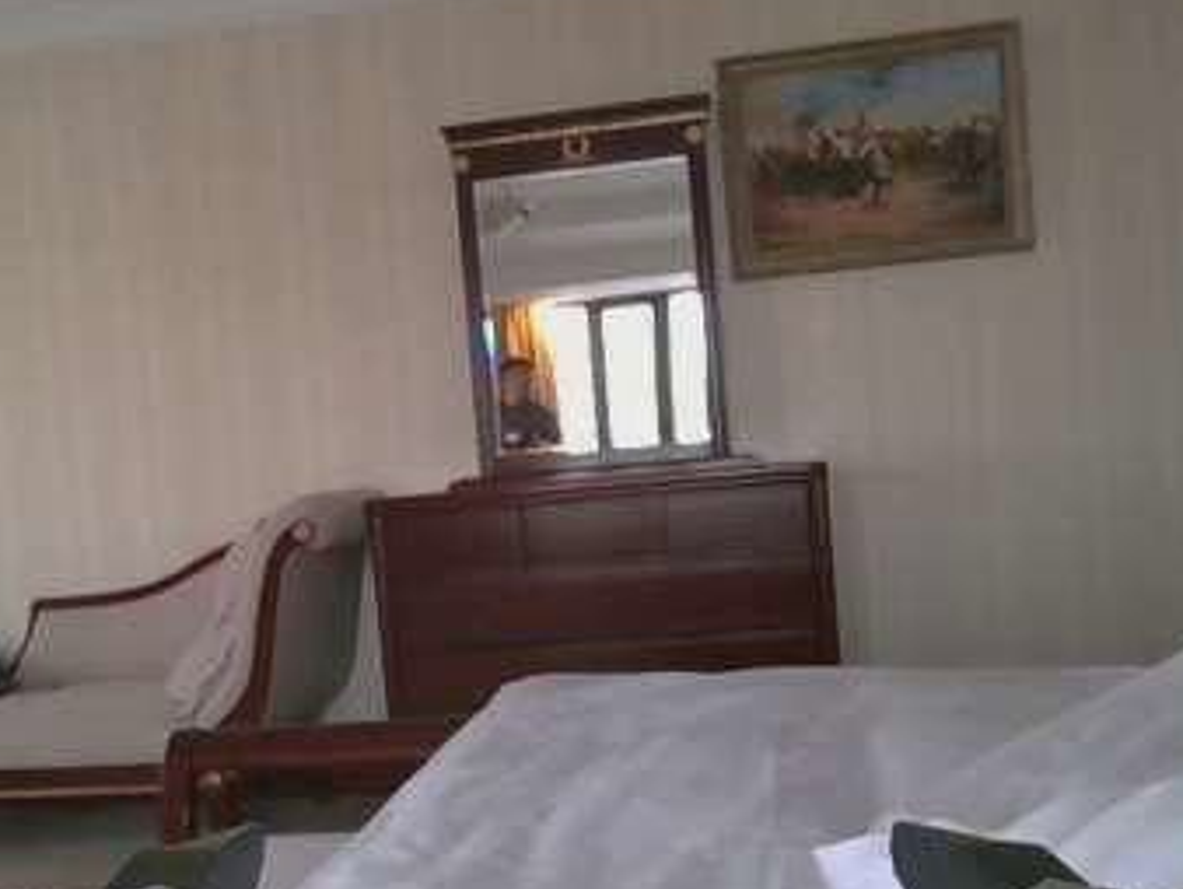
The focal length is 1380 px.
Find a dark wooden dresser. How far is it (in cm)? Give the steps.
Position in the image: (652, 568)
Edge pixels: (378, 607), (830, 556)
Apparent size = √((830 − 378)² + (607 − 556)²) = 455 px
Real size ≈ 114.2 cm
Distance = focal length × real size / apparent size = 1380 × 114.2 / 455 = 346.4 cm
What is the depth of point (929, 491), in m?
3.758
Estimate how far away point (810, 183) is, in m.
3.743
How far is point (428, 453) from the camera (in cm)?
397.8
